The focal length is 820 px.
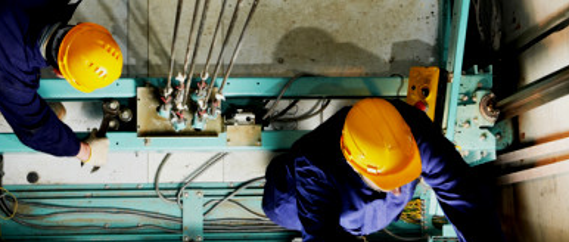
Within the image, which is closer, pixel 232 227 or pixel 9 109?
pixel 9 109

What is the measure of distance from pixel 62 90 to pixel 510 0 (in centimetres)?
228

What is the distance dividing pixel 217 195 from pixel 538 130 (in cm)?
160

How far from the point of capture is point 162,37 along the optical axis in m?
3.90

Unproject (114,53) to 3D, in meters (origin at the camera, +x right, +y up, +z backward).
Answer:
(-0.68, 0.27, -3.22)

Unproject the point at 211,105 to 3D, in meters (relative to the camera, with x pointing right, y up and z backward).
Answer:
(-0.33, 0.07, -3.62)

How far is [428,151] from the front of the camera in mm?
3096

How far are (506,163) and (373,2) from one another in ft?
3.40

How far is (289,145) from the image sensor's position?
153 inches

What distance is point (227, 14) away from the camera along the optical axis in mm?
3958

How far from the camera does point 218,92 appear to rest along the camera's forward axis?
3.64 m

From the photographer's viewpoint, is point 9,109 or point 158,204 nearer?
point 9,109

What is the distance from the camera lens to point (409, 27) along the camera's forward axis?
404 cm

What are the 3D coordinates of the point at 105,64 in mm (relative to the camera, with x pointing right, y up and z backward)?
(-702, 222, -3165)

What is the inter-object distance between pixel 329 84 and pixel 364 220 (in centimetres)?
71

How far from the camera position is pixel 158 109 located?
3662 mm

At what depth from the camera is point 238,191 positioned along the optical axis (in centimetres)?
418

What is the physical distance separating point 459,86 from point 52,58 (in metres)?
1.77

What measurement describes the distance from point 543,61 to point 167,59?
1.76 meters

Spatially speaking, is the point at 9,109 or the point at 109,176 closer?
the point at 9,109

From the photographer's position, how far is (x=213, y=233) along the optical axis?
4.22 metres
